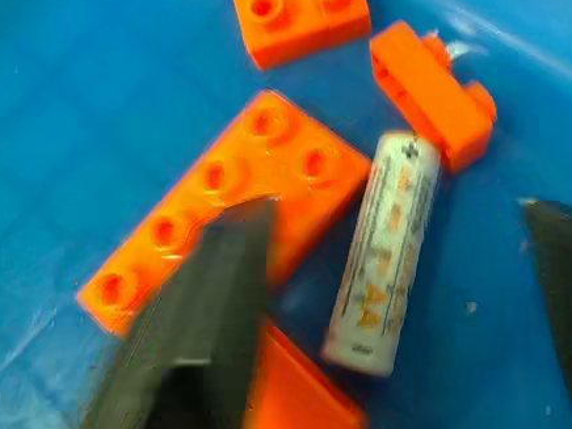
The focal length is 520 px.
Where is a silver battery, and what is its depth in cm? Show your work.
Location: (369, 316)
Edges: (355, 369), (413, 136)
Size in the image = √((413 − 355)² + (369 − 136)²) = 240 px
True size ≈ 4.9 cm
Depth = focal length × true size / size in the image = 520 × 4.9 / 240 = 10.6 cm
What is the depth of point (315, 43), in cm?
13.3
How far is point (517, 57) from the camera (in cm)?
12.4
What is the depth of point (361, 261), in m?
0.105
